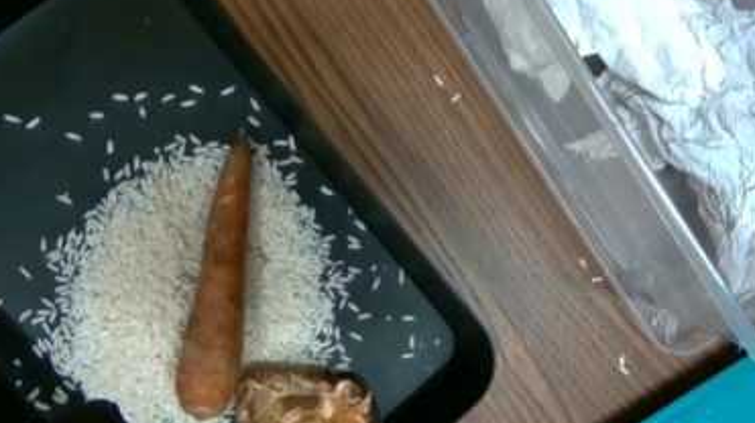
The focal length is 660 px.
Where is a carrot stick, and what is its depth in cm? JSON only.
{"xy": [212, 336], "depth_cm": 28.0}
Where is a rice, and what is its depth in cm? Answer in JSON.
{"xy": [127, 265], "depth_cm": 29.9}
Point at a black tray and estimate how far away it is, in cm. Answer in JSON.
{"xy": [76, 19], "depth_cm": 29.5}
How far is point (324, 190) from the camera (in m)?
0.317
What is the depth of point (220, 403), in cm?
28.2
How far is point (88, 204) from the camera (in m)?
0.297
